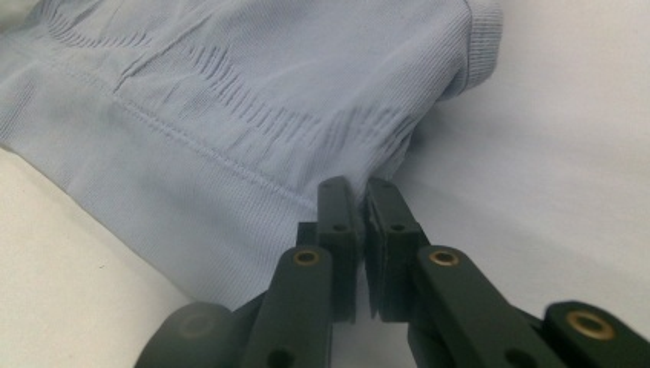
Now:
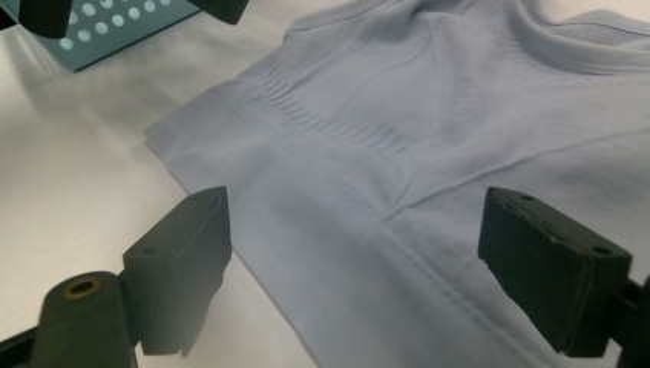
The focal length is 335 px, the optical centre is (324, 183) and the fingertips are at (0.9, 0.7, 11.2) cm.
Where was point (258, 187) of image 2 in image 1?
[36, 104]
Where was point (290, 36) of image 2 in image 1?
out of view
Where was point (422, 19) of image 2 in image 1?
out of view
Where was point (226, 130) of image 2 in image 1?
[9, 69]
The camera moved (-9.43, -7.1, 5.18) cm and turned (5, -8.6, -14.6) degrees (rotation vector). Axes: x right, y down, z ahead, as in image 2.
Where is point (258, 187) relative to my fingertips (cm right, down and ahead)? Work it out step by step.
In image 1: (36, 104)
Lens distortion: small
Corrected for the turn = (36, 104) rotated by (-5, 8.6, 14.6) degrees = (140, 85)
Parallax in x = 140 - 258 = -118 px
Pixels from centre = 140 - 324 = -184 px
Depth = (focal length * move right - pixels from centre * move ahead) / parallax = (335 * (-9.43) - (-184) * 5.18) / (-118) = (-3159.05 - (-953.12)) / (-118) = -2205.93 / (-118) = 18.7 cm
Right of the camera = (x - centre x) * depth / focal length = (258 - 324) * 18.7 / 335 = -3.7 cm
Down from the camera = (y - centre y) * depth / focal length = (187 - 183) * 18.7 / 335 = 0.2 cm
From the fingertips = (right, down, depth) - fingertips = (-3.7, 0.2, 18.7) - (0.9, 0.7, 11.2) = (-4.6, -0.5, 7.5) cm
Between the fingers? no
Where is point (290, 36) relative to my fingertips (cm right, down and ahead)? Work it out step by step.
In image 1: out of view, so can't triangulate
Estimated depth ≈ 26.2 cm
Right of the camera = (x - centre x) * depth / focal length = (290 - 324) * 26.2 / 335 = -2.7 cm
Down from the camera = (y - centre y) * depth / focal length = (36 - 183) * 26.2 / 335 = -11.5 cm
From the fingertips = (right, down, depth) - fingertips = (-2.7, -11.5, 26.2) - (0.9, 0.7, 11.2) = (-3.6, -12.2, 15.0) cm
Between the fingers? no
